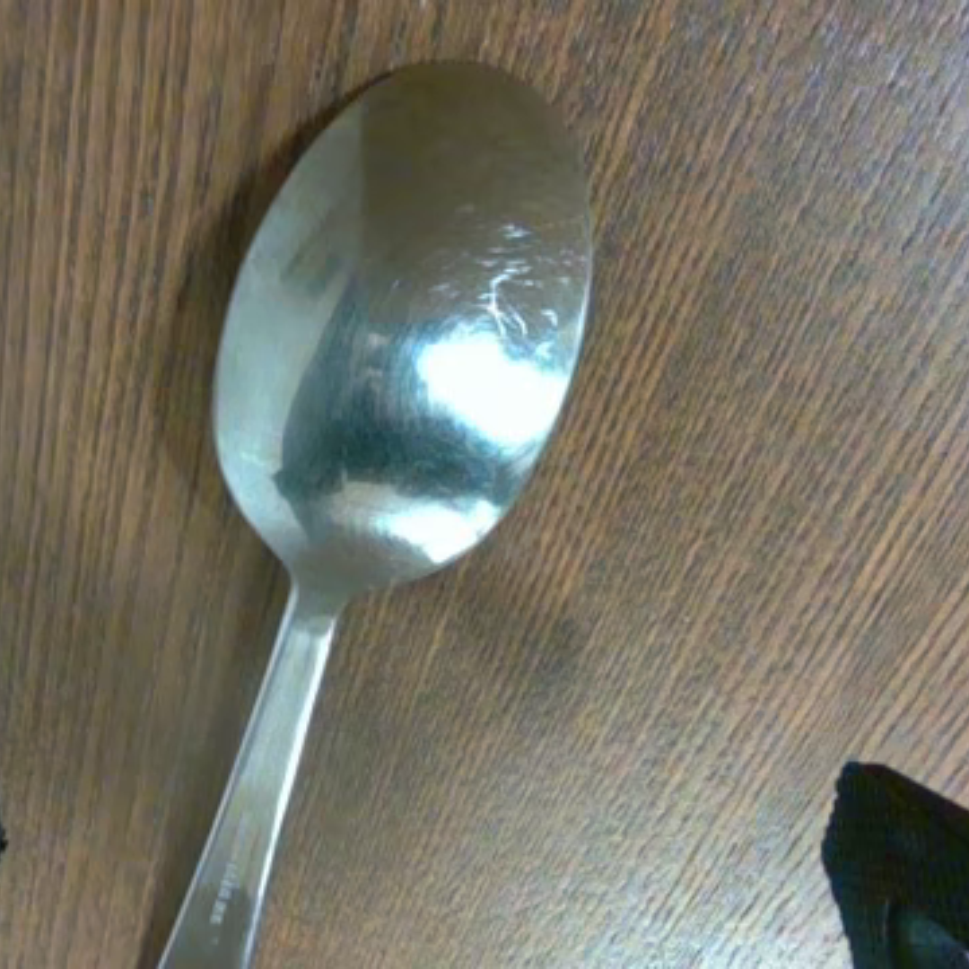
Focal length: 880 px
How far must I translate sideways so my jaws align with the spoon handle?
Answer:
36 mm to the left
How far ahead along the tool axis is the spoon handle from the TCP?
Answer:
41 mm
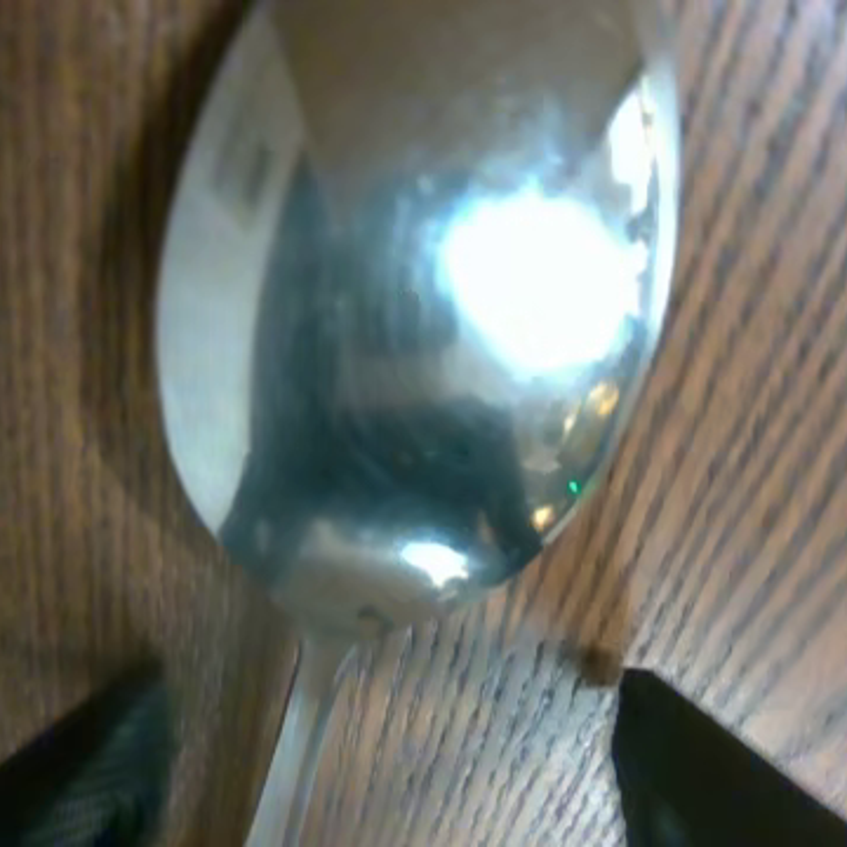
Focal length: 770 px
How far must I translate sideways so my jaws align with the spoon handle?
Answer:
11 mm to the left
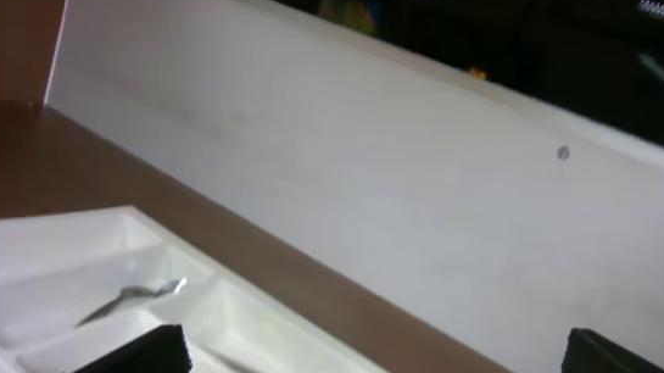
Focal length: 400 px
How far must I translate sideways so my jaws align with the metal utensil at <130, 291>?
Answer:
262 mm to the left
